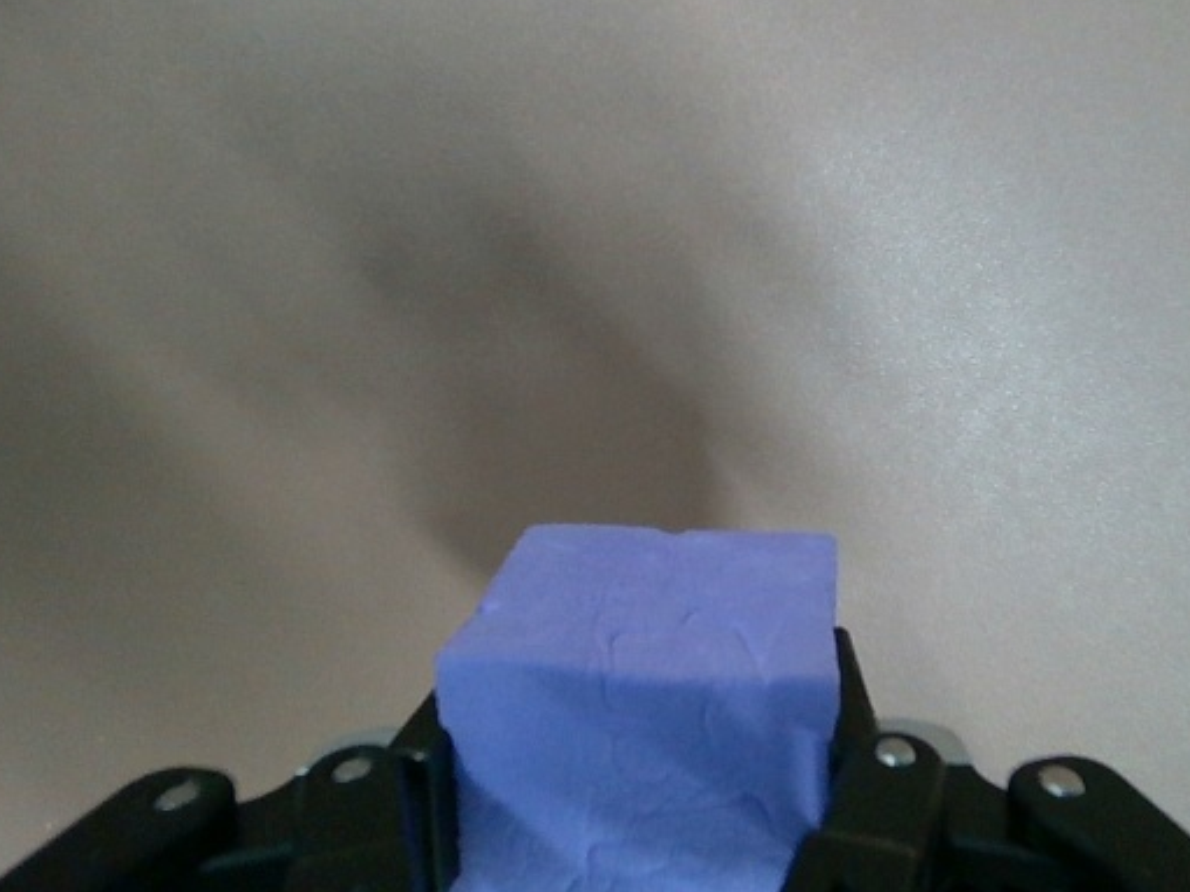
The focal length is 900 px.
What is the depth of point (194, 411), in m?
0.248
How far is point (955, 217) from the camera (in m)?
0.228
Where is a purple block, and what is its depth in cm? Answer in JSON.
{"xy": [636, 683], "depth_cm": 12.4}
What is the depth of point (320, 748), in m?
0.256
